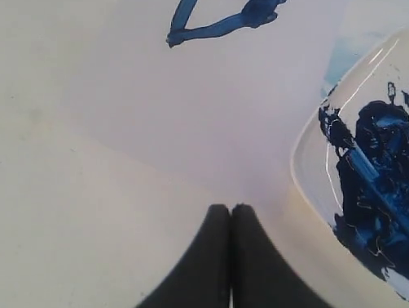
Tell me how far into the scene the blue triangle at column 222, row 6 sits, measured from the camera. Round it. 16in
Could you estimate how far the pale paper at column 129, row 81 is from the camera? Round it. 14in
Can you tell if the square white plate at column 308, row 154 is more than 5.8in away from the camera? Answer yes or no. yes
